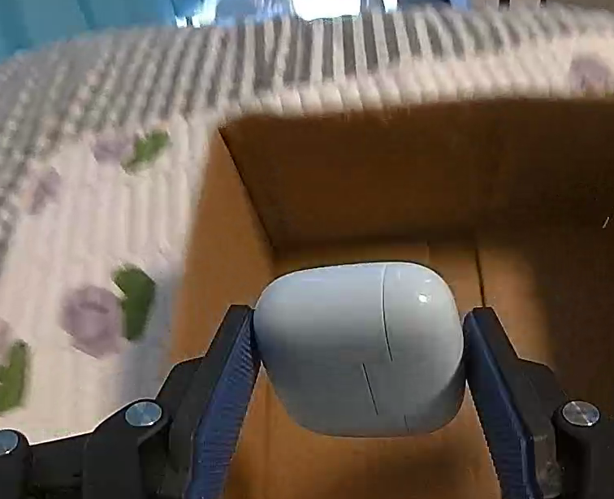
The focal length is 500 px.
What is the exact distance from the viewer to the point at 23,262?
0.288 metres

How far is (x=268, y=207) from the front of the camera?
241 mm

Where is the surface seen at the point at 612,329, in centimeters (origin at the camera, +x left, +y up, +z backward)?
(-16.5, -4.9, -23.4)

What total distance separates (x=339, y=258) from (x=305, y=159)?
8.0 centimetres

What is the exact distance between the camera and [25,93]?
0.414 meters

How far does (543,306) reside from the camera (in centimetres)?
24.9

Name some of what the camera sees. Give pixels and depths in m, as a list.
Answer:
- earbud case (361,349): 0.097 m

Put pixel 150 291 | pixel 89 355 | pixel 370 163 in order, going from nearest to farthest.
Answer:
pixel 370 163
pixel 89 355
pixel 150 291

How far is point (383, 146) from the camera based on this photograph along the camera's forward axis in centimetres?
20.4

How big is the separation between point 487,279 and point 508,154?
80mm

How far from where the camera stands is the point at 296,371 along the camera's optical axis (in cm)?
10.4

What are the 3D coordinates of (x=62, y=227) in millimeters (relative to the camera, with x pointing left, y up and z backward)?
(166, 11, -310)

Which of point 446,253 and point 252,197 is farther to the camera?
point 446,253

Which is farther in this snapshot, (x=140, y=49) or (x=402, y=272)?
(x=140, y=49)

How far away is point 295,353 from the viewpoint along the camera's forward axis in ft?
0.335

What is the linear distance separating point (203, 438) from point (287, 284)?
4.1cm

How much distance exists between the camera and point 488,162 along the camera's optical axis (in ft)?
0.696
